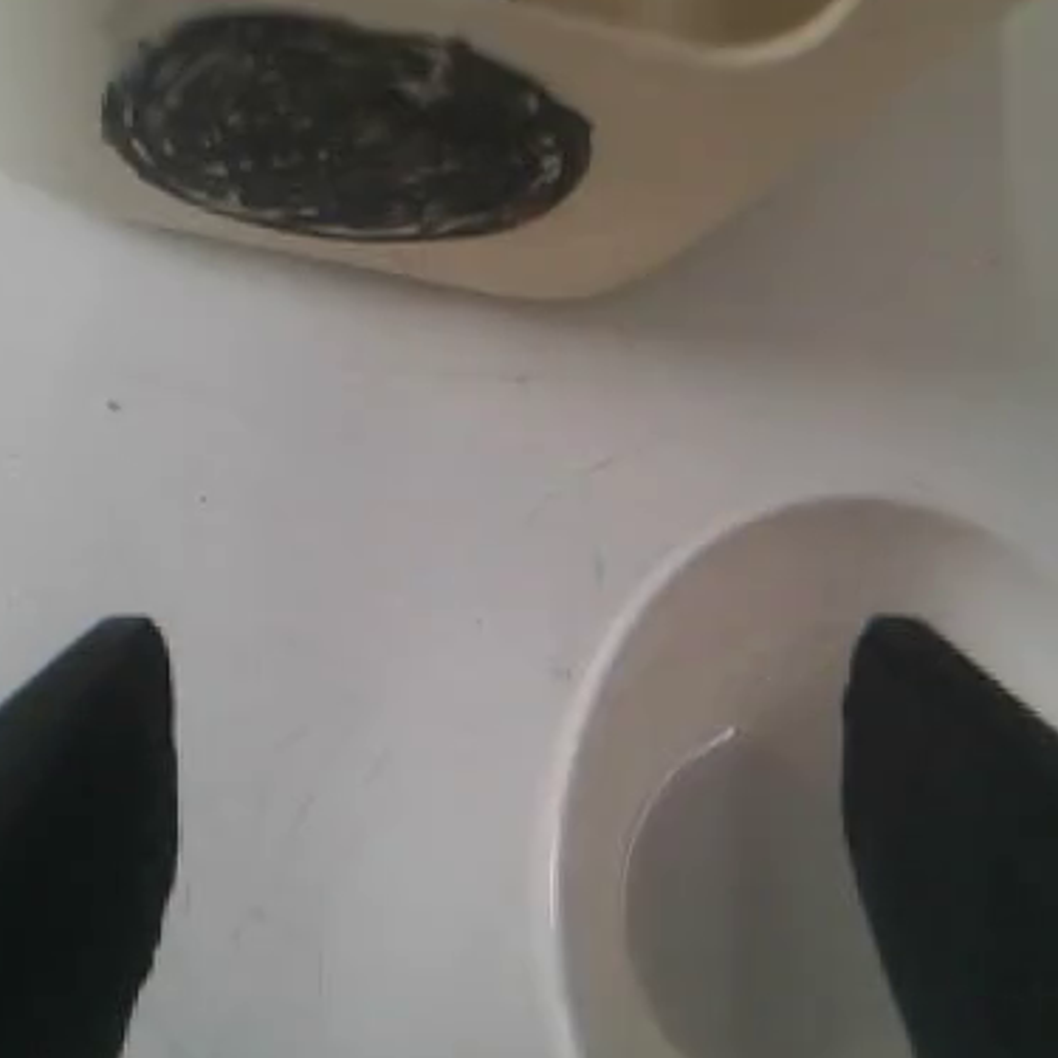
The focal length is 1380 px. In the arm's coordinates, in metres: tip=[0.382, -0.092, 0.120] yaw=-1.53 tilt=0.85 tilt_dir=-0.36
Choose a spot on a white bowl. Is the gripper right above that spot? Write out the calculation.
White bowl: at (709, 960)
Where the gripper would land: (214, 813)
Gap right in the image ≈ 0.084 m
Gap up in the image ≈ -0.020 m
Image right, in the arm's axes = (cos(yaw), sin(yaw)) = (cos(-1.53), sin(-1.53)) = (0.041, -0.999)
Image up, in the arm's axes = (-sin(yaw), cos(yaw)) = (0.999, 0.041)
Move = gap right × image right + gap up × image up = 0.084 × (0.041, -0.999) + (-0.020) × (0.999, 0.041) = (-0.017, -0.085) m
Goal = tip + move = (0.382, -0.092) + (-0.017, -0.085) = (0.365, -0.177) m
Distance to move = √((-0.017)² + (-0.085)²) = 0.087 m
Lined up (within 0.02 m)? 0.087 ≥ 0.02, so no
